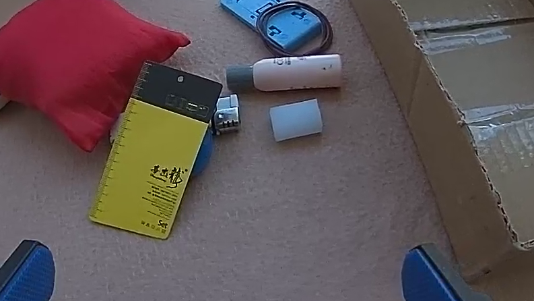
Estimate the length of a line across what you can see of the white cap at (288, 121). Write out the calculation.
Physical span ≈ 2.8 cm
Edge pixels: (271, 125), (319, 114)
Span in the image = √((319 − 271)² + (125 − 114)²) = 49 px
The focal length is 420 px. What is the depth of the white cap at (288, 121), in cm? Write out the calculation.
Depth = focal length × physical span / span in the image = 420 × 2.8 / 49 = 24.0 cm
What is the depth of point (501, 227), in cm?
13.2
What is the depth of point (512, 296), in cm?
16.4
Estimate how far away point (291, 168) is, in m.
0.23
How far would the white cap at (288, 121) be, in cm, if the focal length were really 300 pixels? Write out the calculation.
Depth = focal length × physical span / span in the image = 300 × 2.8 / 49 = 17.1 cm
